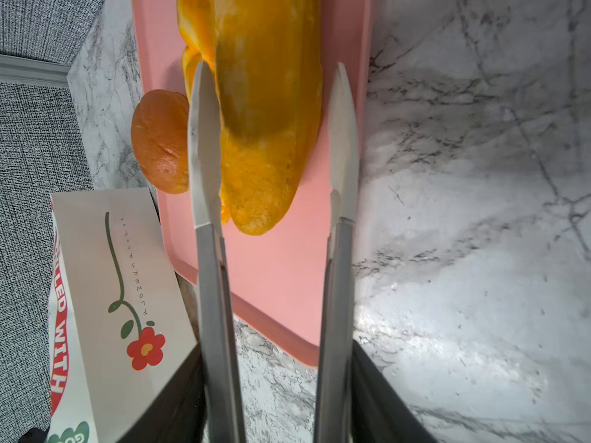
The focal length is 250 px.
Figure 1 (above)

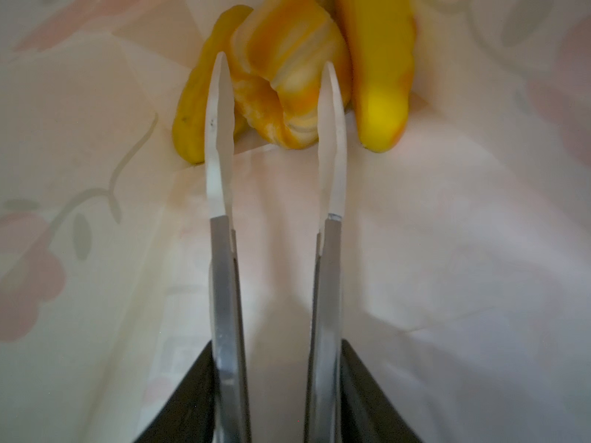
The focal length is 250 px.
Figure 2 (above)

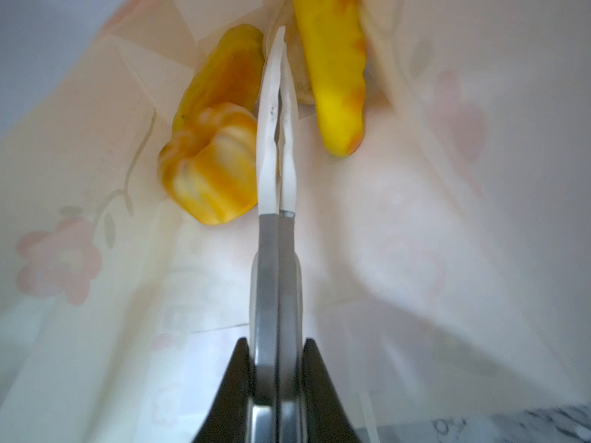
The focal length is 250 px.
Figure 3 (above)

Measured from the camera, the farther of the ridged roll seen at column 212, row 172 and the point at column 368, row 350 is the ridged roll seen at column 212, row 172.
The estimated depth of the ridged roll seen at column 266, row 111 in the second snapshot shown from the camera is 17.6 cm.
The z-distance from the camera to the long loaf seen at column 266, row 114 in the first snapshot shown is 13.2 cm.
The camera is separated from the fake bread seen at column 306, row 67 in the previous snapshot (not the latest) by 14.6 cm.
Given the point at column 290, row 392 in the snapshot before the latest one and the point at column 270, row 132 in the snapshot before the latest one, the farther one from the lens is the point at column 270, row 132 in the snapshot before the latest one.
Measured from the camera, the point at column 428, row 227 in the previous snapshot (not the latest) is 13.9 cm away.
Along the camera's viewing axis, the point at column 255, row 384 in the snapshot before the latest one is 12.4 cm out.
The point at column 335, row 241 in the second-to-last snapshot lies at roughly 9.5 cm from the camera.
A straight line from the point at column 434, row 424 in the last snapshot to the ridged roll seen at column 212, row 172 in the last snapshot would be 16.8 cm long.
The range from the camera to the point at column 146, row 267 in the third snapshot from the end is 31.5 cm.
